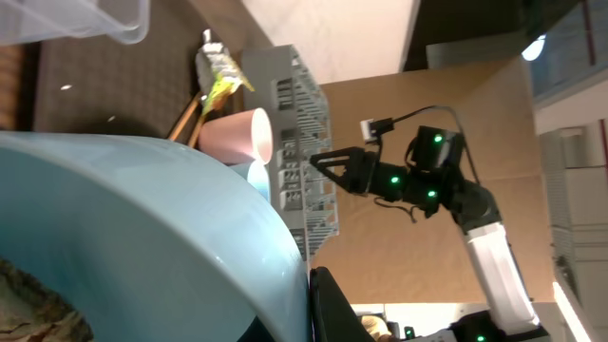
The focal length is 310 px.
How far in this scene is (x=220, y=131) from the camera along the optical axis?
41.5 cm

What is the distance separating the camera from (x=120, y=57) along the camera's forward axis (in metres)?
0.296

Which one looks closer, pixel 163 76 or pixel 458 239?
pixel 163 76

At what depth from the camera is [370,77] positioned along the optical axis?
1.129 meters

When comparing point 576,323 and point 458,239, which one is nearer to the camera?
point 458,239

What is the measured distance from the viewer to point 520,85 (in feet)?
3.332

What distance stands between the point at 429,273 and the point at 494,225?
0.674m

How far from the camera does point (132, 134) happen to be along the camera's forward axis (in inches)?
11.95

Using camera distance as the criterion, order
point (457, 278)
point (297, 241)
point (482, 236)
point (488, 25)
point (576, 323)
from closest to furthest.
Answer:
1. point (482, 236)
2. point (297, 241)
3. point (488, 25)
4. point (457, 278)
5. point (576, 323)

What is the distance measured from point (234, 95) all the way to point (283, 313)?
53.2cm

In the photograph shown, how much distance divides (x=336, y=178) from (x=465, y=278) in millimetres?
805

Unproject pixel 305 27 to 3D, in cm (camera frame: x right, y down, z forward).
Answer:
(-0.2, -36.2, 77.0)

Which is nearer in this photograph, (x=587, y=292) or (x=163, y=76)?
(x=163, y=76)

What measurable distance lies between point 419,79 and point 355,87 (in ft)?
0.736

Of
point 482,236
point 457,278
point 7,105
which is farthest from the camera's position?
point 457,278

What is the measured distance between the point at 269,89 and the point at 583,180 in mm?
3291

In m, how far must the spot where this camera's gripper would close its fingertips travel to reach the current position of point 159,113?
0.315

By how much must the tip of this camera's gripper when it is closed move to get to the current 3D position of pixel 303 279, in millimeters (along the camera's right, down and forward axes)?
(0, -4, -10)

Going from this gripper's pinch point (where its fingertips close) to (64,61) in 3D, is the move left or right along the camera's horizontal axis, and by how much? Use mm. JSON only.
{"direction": "left", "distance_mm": 189}

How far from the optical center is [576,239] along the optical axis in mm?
2746

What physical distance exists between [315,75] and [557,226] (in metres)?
3.046

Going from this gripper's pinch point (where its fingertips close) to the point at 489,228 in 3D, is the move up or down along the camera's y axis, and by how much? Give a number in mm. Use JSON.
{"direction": "down", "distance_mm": 50}

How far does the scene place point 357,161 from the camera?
47.5 centimetres

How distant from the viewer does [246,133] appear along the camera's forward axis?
0.400m

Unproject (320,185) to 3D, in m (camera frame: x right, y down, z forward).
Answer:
(0.048, 0.046, 1.027)

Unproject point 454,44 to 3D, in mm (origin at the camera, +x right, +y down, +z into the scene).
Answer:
(496, -427, 1025)

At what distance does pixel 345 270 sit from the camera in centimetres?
111.7
